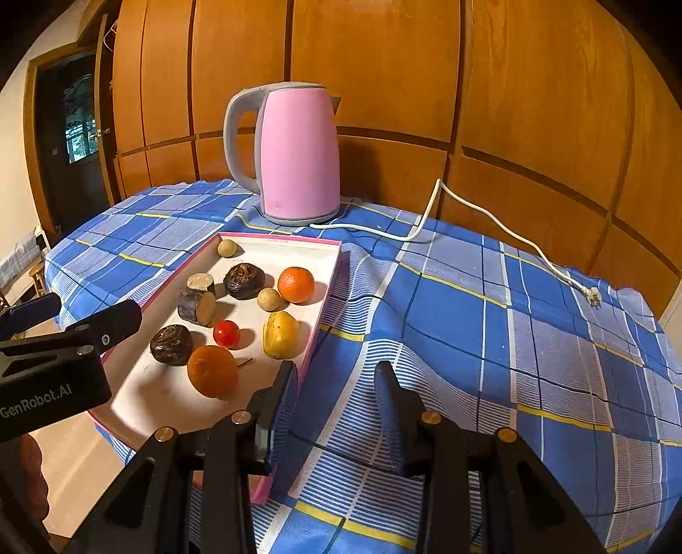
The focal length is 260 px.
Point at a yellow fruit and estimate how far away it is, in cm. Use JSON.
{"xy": [280, 331], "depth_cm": 21.8}
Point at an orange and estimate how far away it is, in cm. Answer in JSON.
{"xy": [297, 281], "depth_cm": 26.5}
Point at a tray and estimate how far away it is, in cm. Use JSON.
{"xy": [152, 395], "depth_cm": 18.1}
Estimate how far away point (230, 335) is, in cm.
22.0
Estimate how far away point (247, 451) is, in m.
0.067
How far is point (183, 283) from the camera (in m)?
0.290
